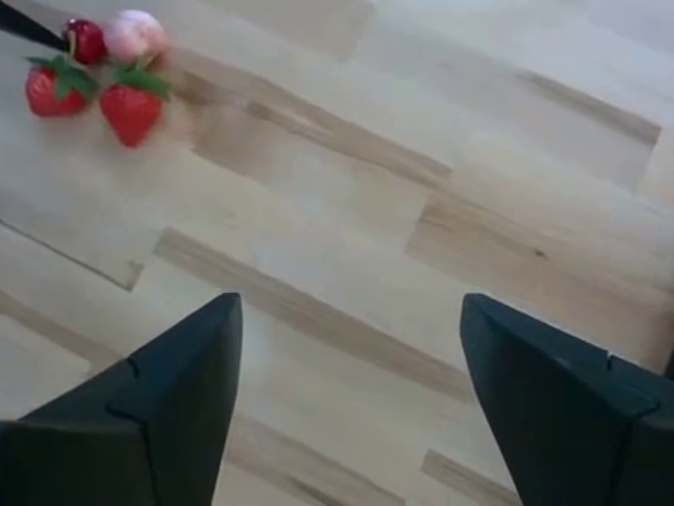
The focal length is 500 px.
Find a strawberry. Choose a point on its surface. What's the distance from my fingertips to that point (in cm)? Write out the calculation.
Where the fingertips would meet: pixel (365, 316), depth ≈ 10.9 cm
Strawberry: pixel (61, 86), depth ≈ 27.6 cm
Forward = object depth − fingertip depth = 27.6 − 10.9 = 16.7 cm
Right of the fingertips ≈ -15.3 cm
Down from the fingertips ≈ -10.0 cm
Distance = √(forward² + right² + down²) = √(16.7² + (-15.3)² + (-10.0)²) = 24.8 cm
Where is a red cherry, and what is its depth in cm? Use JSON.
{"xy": [81, 32], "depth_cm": 28.3}
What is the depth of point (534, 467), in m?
0.080
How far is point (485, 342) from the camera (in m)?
0.095
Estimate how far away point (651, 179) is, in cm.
27.8
